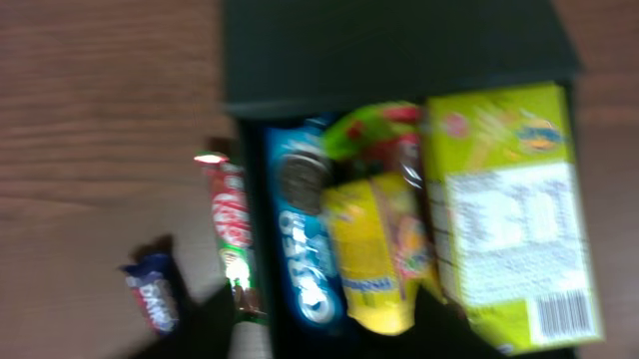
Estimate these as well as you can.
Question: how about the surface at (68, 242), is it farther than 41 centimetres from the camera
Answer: no

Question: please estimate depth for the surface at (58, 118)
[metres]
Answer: roughly 0.245 metres

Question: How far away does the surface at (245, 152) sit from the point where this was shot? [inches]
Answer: roughly 7.3 inches

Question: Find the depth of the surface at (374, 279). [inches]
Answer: roughly 7.6 inches

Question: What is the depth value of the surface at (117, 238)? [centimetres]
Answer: roughly 25.9 centimetres

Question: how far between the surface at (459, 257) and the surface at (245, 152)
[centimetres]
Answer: roughly 13.2 centimetres

